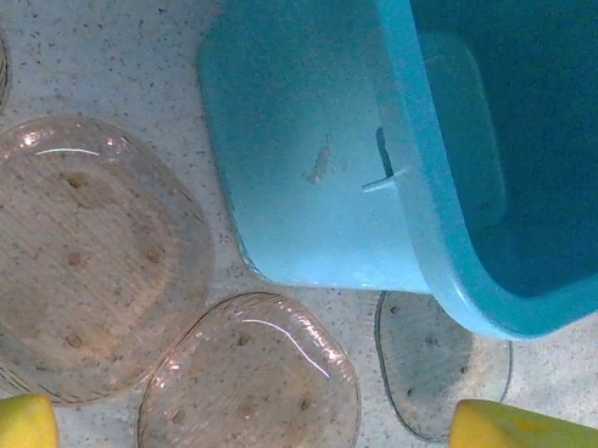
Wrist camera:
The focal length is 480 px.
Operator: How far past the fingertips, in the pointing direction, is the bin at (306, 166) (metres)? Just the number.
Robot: 0.135
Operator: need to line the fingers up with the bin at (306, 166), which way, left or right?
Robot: right
